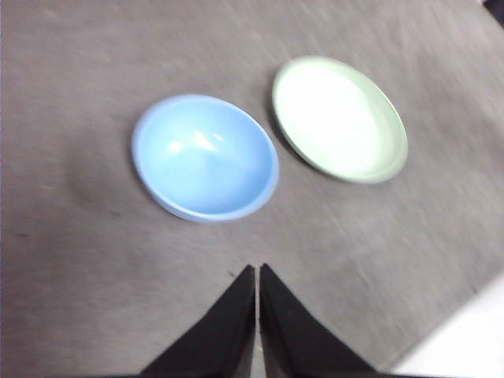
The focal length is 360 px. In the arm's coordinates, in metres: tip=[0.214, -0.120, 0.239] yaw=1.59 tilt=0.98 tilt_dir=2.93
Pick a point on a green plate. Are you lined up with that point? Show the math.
Green plate: pixel (340, 122)
Where the gripper would land if lowered vertically: (176, 365)
Error right in the picture ≈ 0.187 m
Error up in the picture ≈ 0.310 m
Picture right, in the arm's axes = (cos(yaw), sin(yaw)) = (cos(1.59), sin(1.59)) = (-0.019, 1.000)
Picture up, in the arm's axes = (-sin(yaw), cos(yaw)) = (-1.000, -0.019)
Move = error right · picture right + error up · picture up = 0.187 · (-0.019, 1.000) + 0.310 · (-1.000, -0.019) = (-0.314, 0.181) m
Target = tip + move = (0.214, -0.120) + (-0.314, 0.181) = (-0.100, 0.061) m
Length of the move = √((-0.314)² + 0.181²) = 0.362 m
Lined up (within 0.02 m)? 0.362 ≥ 0.02, so no
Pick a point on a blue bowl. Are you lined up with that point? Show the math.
Blue bowl: pixel (205, 159)
Where the gripper would land if lowered vertically: (176, 365)
Error right in the picture ≈ 0.004 m
Error up in the picture ≈ 0.198 m
Picture right, in the arm's axes = (cos(yaw), sin(yaw)) = (cos(1.59), sin(1.59)) = (-0.019, 1.000)
Picture up, in the arm's axes = (-sin(yaw), cos(yaw)) = (-1.000, -0.019)
Move = error right · picture right + error up · picture up = 0.004 · (-0.019, 1.000) + 0.198 · (-1.000, -0.019) = (-0.198, 0.000) m
Target = tip + move = (0.214, -0.120) + (-0.198, 0.000) = (0.016, -0.120) m
Length of the move = √((-0.198)² + 0.000²) = 0.198 m
Lined up (within 0.02 m)? 0.198 ≥ 0.02, so no
